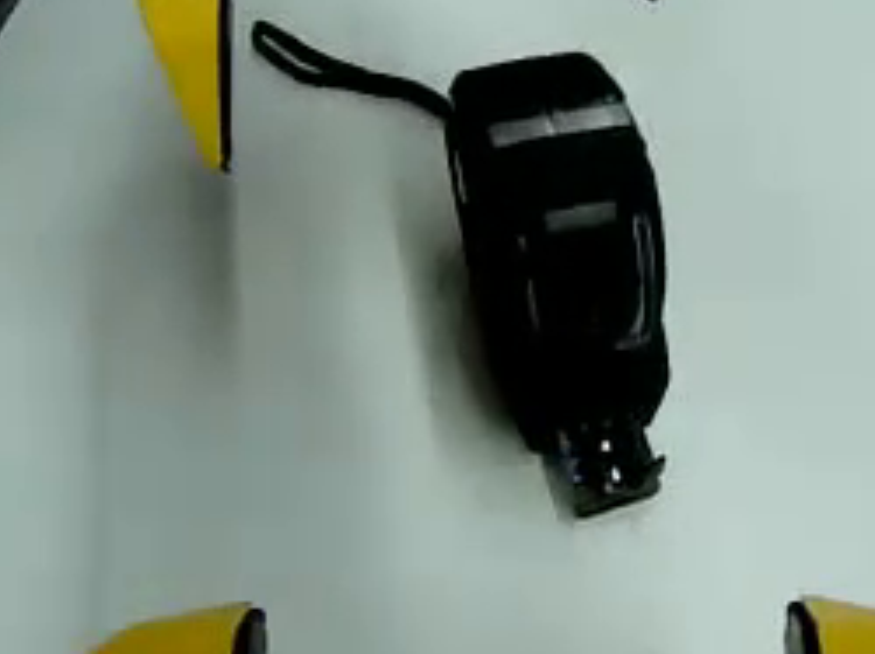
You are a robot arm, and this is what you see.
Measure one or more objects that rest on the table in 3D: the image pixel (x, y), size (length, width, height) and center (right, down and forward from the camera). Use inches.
black tape measure: [561, 225]; [5.1, 2.3, 3.3]; [0.8, -0.8, 7.7] in

